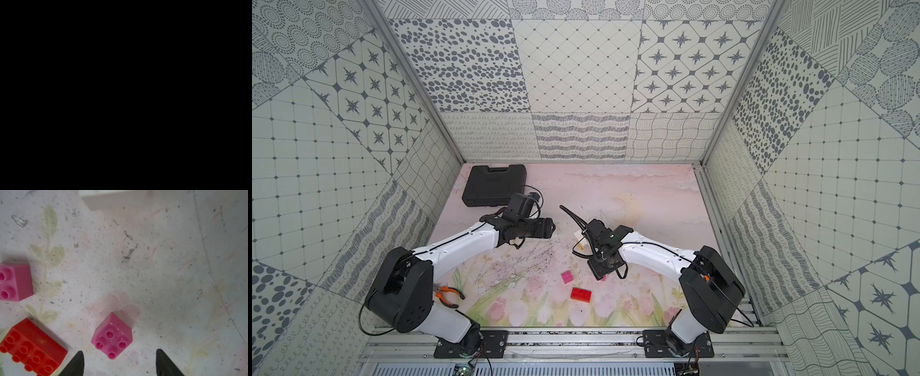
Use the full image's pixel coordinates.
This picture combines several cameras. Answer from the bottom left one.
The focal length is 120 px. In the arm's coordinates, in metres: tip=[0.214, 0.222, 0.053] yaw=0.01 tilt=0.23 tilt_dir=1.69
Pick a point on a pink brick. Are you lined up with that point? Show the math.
Pink brick: at (111, 335)
Spot straight below the gripper: (119, 341)
Gap right in the picture ≈ -0.008 m
Gap up in the picture ≈ 0.005 m
Picture right, in the arm's axes = (cos(yaw), sin(yaw)) = (cos(0.01), sin(0.01)) = (1.000, 0.010)
Picture up, in the arm's axes = (-sin(yaw), cos(yaw)) = (-0.010, 1.000)
Move = gap right * picture right + gap up * picture up = -0.008 * (1.000, 0.010) + 0.005 * (-0.010, 1.000) = (-0.008, 0.005) m
Goal = tip + move = (0.214, 0.222) + (-0.008, 0.005) = (0.206, 0.227) m
Distance to move = sqrt((-0.008)^2 + 0.005^2) = 0.009 m
Lined up (within 0.02 m)? 0.009 < 0.02, so yes
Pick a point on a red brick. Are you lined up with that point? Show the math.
Red brick: at (33, 349)
Spot straight below the gripper: (119, 341)
Gap right in the picture ≈ -0.094 m
Gap up in the picture ≈ -0.017 m
Picture right, in the arm's axes = (cos(yaw), sin(yaw)) = (cos(0.01), sin(0.01)) = (1.000, 0.010)
Picture up, in the arm's axes = (-sin(yaw), cos(yaw)) = (-0.010, 1.000)
Move = gap right * picture right + gap up * picture up = -0.094 * (1.000, 0.010) + (-0.017) * (-0.010, 1.000) = (-0.094, -0.018) m
Goal = tip + move = (0.214, 0.222) + (-0.094, -0.018) = (0.120, 0.204) m
Distance to move = sqrt((-0.094)^2 + (-0.018)^2) = 0.096 m
Lined up (within 0.02 m)? 0.096 >= 0.02, so no
